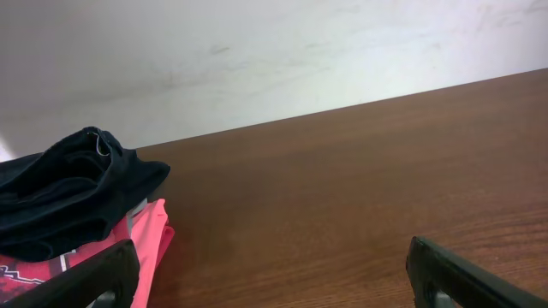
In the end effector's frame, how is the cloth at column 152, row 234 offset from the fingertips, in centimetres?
left by 14.3, down by 15.5 and forward by 17.9

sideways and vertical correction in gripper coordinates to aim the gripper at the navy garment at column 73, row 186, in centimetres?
left by 16.1 and down by 4.9

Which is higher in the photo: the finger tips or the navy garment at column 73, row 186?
the navy garment at column 73, row 186

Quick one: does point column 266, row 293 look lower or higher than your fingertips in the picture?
lower

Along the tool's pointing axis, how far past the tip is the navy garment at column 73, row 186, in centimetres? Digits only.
11.6

